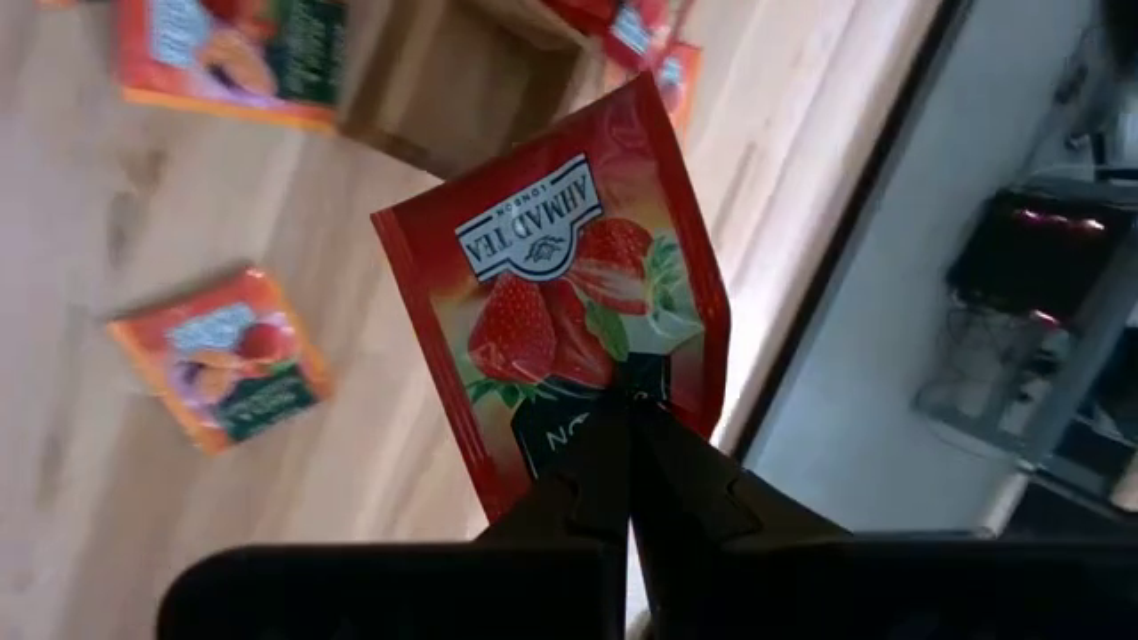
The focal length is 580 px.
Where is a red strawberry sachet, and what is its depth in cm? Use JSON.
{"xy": [552, 256], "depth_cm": 10.5}
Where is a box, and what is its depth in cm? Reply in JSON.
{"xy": [475, 64], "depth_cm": 27.6}
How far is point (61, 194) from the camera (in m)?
0.214
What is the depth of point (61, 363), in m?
0.233
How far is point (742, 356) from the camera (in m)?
0.487
